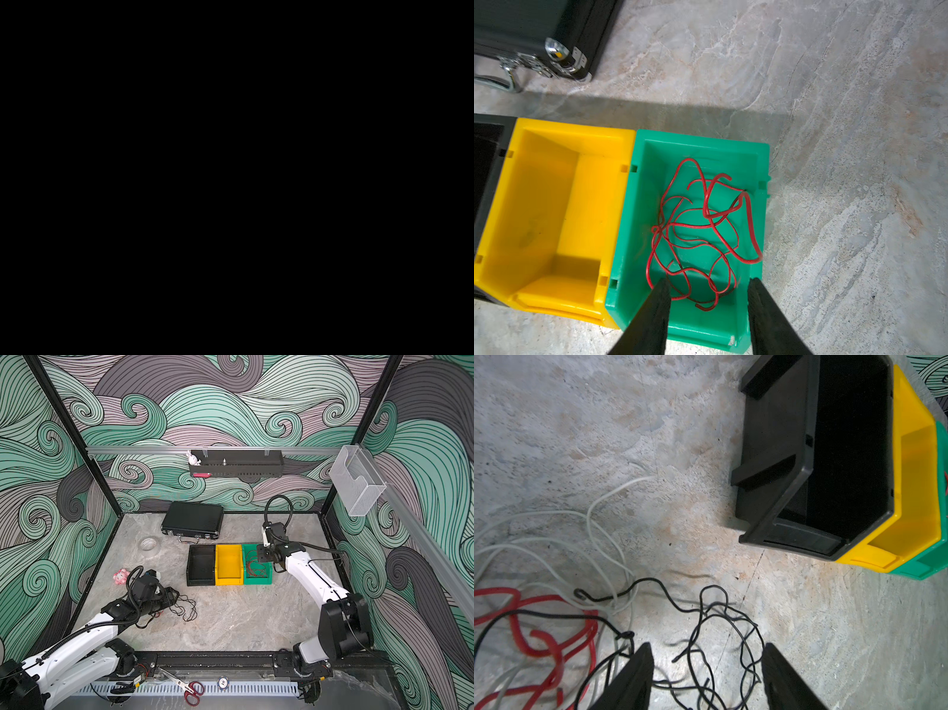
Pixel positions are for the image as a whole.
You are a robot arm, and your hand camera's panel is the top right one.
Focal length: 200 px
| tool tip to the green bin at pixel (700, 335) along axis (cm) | 4 |
